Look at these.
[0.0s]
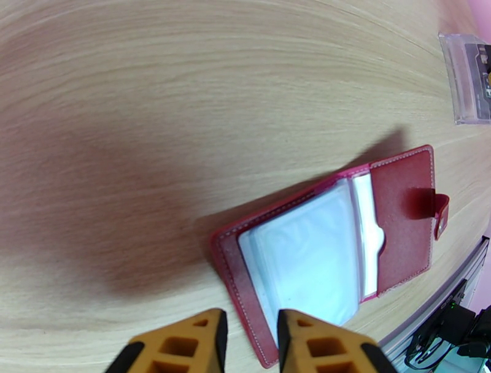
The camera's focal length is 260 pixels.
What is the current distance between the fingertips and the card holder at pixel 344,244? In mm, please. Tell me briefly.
Estimated at 71 mm.
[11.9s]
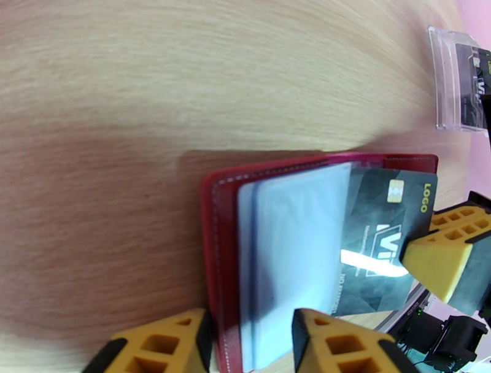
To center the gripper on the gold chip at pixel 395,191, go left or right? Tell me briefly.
I'd say right.
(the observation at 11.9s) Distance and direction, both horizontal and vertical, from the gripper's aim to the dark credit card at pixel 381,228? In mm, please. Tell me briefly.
Just 64 mm right and 16 mm up.
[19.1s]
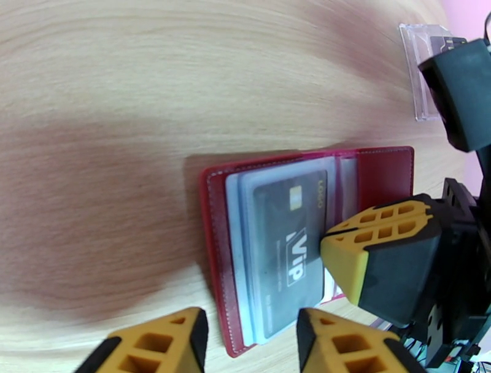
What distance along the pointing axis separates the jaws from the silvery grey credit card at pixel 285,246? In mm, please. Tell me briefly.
39 mm forward.
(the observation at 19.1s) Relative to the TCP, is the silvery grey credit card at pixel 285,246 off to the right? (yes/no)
yes
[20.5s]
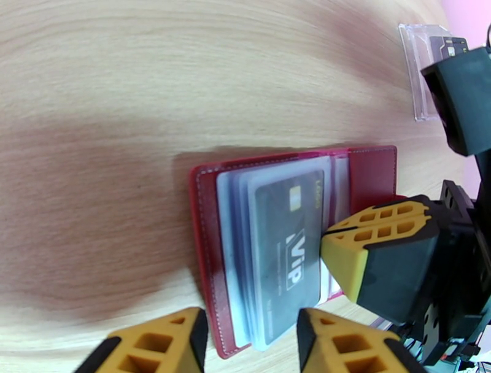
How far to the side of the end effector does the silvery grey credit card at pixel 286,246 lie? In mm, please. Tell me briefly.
Estimate: 16 mm right.
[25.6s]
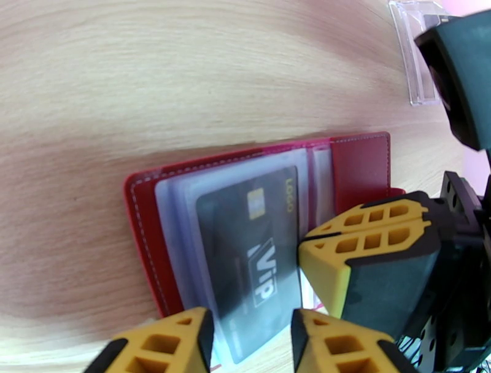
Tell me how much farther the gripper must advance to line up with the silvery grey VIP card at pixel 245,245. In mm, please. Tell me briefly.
About 23 mm along the axis.
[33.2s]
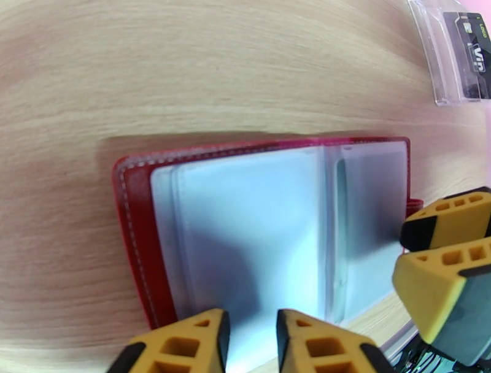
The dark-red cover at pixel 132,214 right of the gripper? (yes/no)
no
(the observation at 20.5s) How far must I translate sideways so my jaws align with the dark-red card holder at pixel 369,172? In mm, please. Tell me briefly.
79 mm right.
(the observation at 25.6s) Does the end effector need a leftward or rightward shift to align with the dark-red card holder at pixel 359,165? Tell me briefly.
Should be right.
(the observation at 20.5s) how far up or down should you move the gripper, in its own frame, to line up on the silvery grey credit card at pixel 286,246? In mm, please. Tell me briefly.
It's 5 mm up.
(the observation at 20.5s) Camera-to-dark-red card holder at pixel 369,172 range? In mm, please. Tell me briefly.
Somewhere near 160 mm.
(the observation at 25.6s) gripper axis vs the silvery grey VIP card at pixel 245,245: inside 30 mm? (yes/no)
yes
